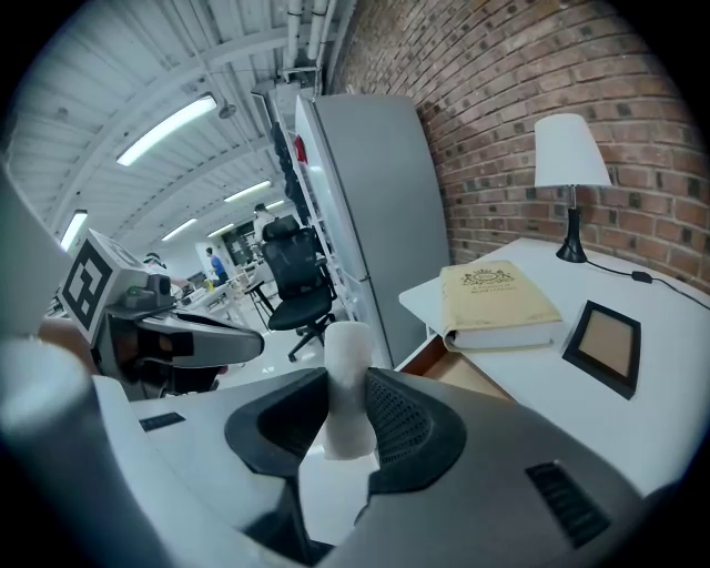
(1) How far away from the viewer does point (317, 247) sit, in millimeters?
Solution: around 1238 millimeters
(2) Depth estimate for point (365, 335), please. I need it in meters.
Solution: around 0.110 meters
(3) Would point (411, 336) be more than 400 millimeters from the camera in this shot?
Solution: yes
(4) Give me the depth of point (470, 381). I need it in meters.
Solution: around 0.351 meters
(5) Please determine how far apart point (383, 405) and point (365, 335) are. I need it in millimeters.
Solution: around 45 millimeters
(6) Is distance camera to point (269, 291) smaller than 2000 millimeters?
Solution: no
